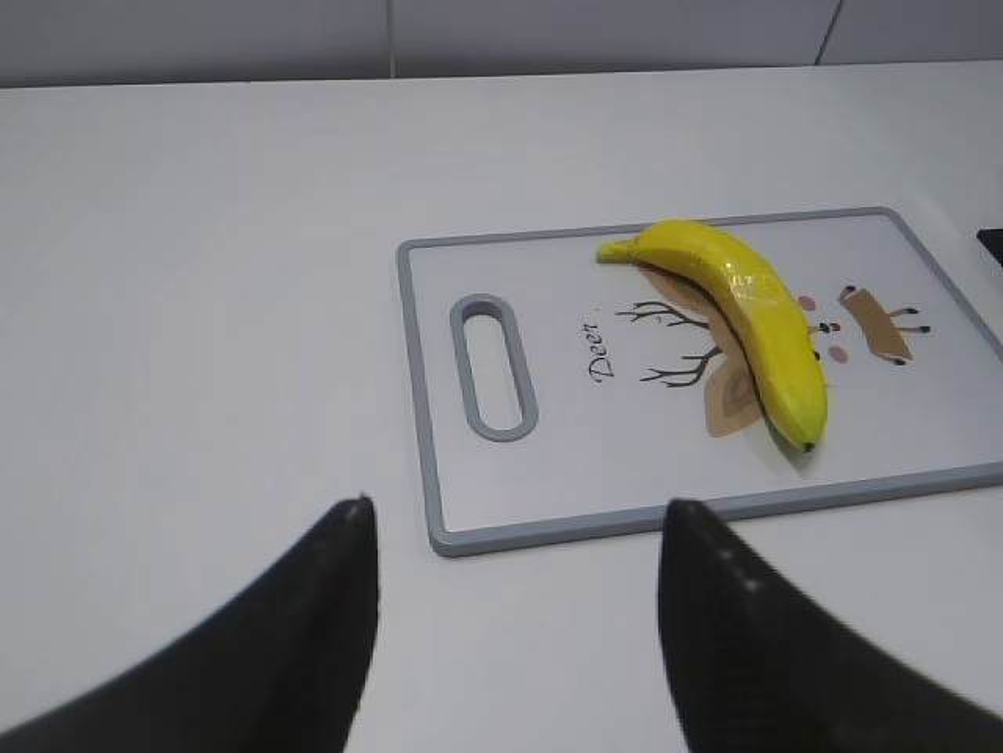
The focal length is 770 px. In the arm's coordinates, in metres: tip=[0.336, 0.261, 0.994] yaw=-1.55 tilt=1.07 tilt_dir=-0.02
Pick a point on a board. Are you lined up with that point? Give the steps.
Board: at (470, 502)
Going straight down, the gripper lands: below the picture
Offset right in the picture ≈ -0.006 m
Offset up in the picture ≈ 0.143 m
Picture right, in the arm's axes = (cos(yaw), sin(yaw)) = (cos(-1.55), sin(-1.55)) = (0.021, -1.000)
Picture up, in the arm's axes = (-sin(yaw), cos(yaw)) = (1.000, 0.021)
Move = offset right * picture right + offset up * picture up = -0.006 * (0.021, -1.000) + 0.143 * (1.000, 0.021) = (0.143, 0.009) m
Goal = tip + move = (0.336, 0.261) + (0.143, 0.009) = (0.479, 0.270) m
Distance to move = sqrt(0.143^2 + 0.009^2) = 0.143 m
Lined up (within 0.02 m)? 0.143 >= 0.02, so no
